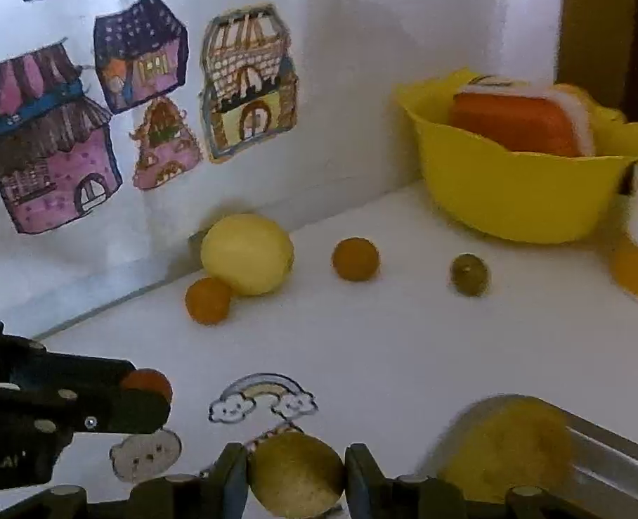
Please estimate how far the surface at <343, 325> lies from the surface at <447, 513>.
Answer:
0.259 meters.
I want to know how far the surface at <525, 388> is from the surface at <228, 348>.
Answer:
0.183 meters.
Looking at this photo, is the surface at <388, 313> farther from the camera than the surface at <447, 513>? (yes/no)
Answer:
Yes.
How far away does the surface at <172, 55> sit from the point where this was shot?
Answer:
0.303 meters.
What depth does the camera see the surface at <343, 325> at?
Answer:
0.338 meters.
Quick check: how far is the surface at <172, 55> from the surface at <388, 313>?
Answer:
0.219 meters.
